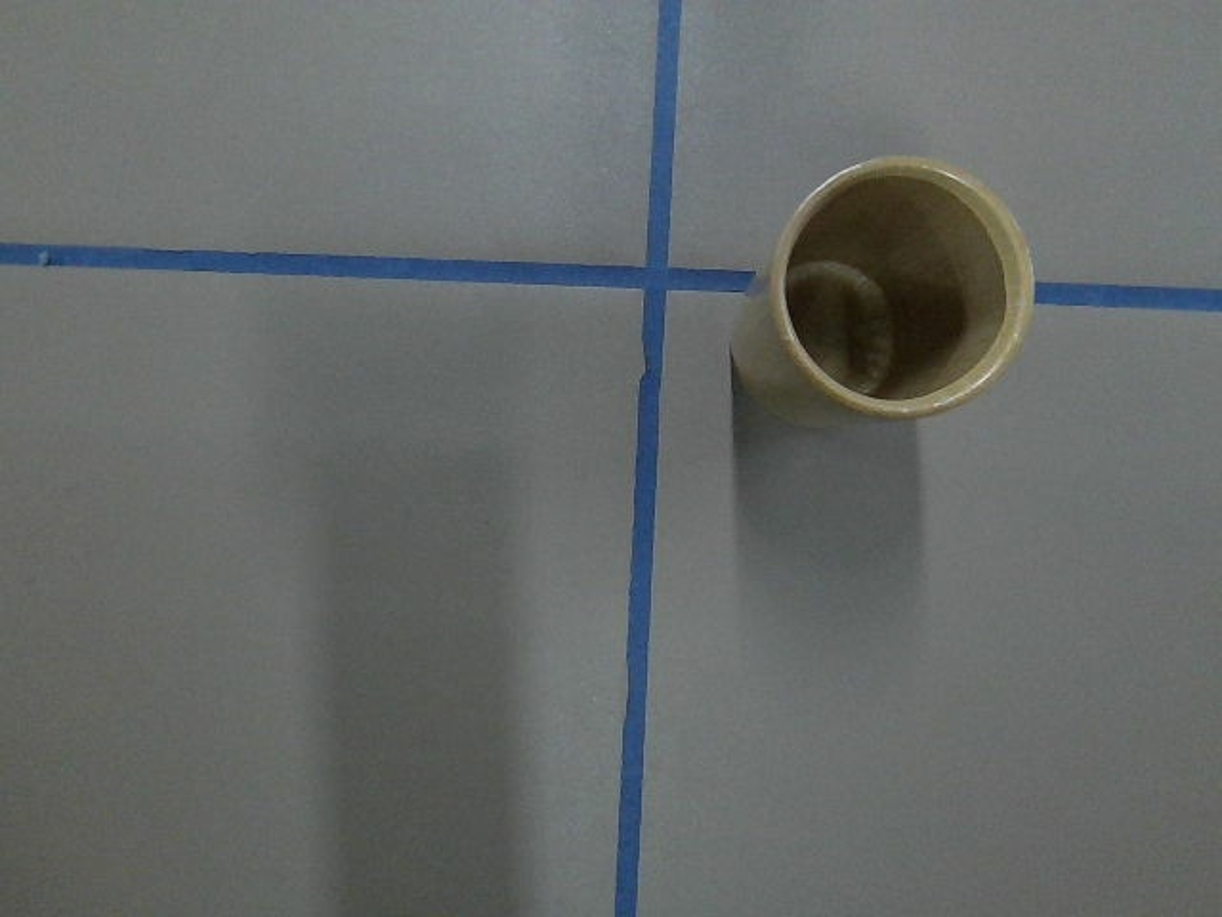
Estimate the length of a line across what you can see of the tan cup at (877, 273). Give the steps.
True size ≈ 7.9 cm
Endpoints: (868, 163), (891, 418)
Size in pixels = √((891 - 868)² + (418 - 163)²) = 256 px
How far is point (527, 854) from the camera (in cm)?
41.0
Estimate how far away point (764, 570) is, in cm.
40.9
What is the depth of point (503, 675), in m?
0.411
